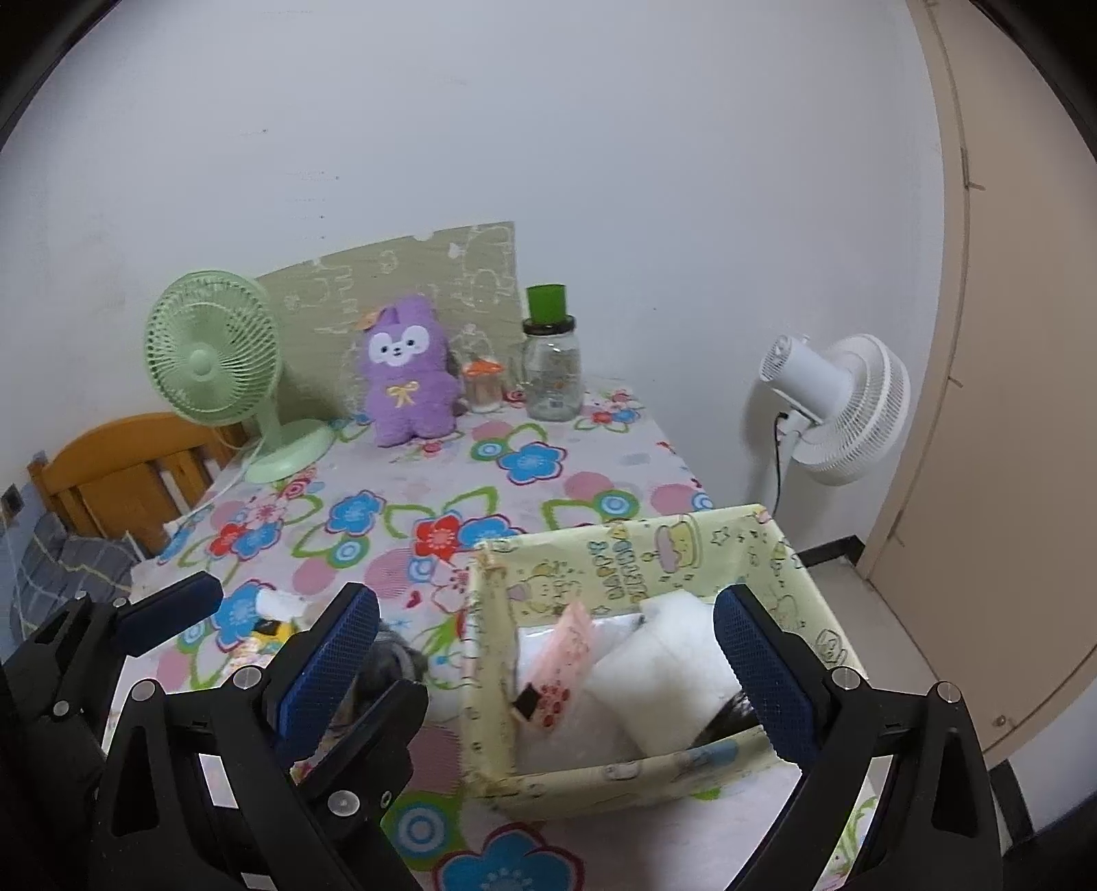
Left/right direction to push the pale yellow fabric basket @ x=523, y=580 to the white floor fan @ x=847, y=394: right.
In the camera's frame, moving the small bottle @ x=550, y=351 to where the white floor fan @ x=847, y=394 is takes 50 centimeters right, 3 centimeters down and 3 centimeters forward.
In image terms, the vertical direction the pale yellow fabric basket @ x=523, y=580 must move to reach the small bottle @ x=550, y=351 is up.
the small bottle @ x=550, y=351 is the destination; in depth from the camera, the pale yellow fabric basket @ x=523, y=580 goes farther
